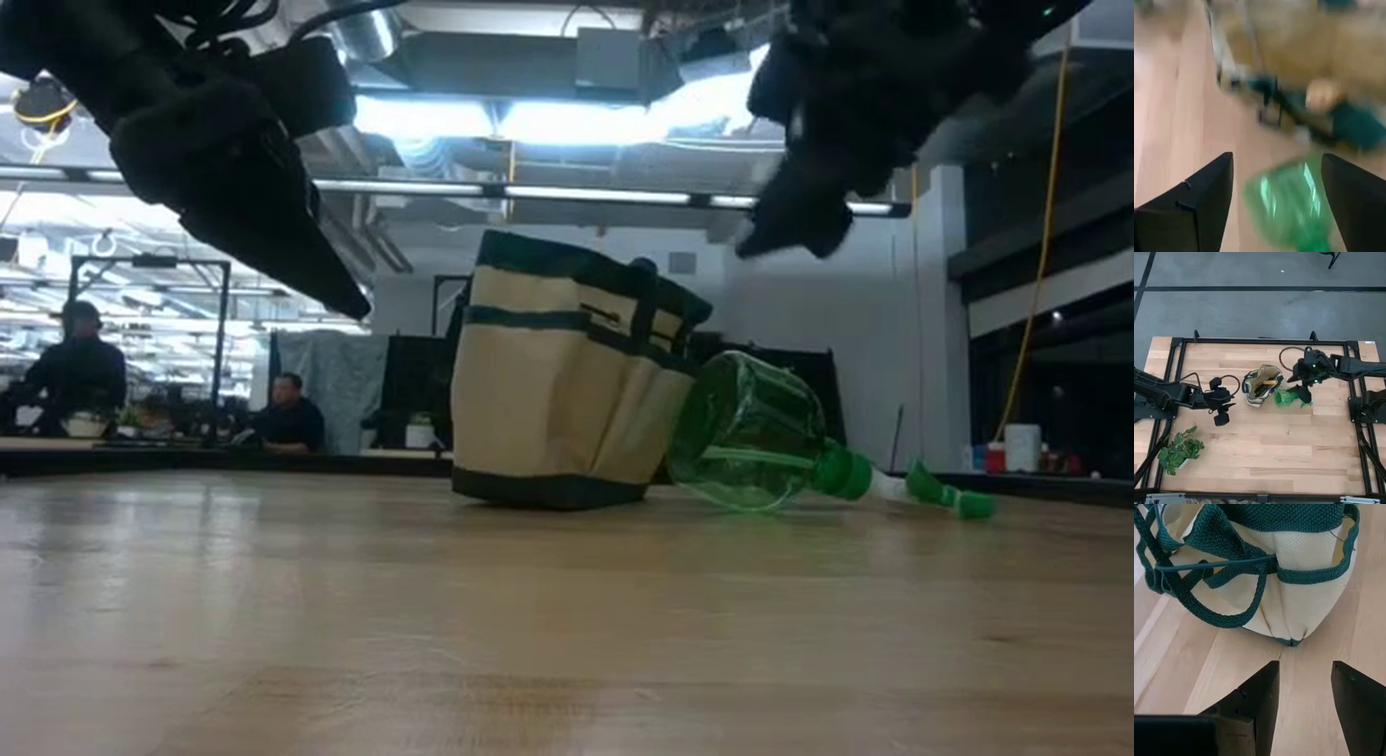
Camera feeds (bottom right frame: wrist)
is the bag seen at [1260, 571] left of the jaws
Yes
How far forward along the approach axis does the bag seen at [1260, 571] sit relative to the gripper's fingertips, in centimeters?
4.2 cm
